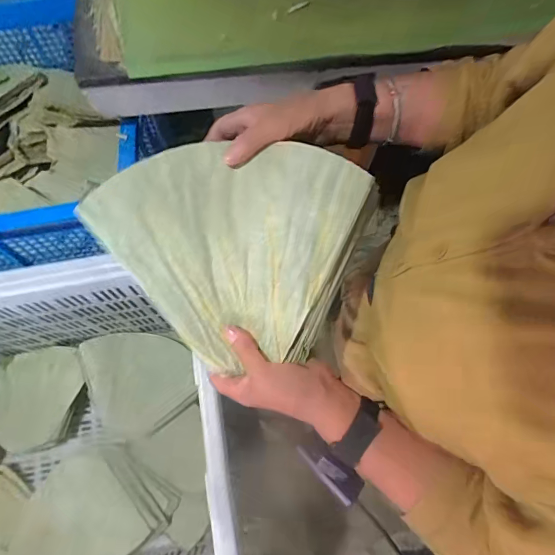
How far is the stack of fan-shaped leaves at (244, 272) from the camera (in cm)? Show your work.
Endpoints: (76, 208), (374, 208)
Physical size ≈ 28.3 cm
Size in the image = 374 − 76 = 298 px
Focal length ≈ 400 px
Depth = focal length × physical size ÷ size in the image = 400 × 28.3 ÷ 298 = 38.0 cm
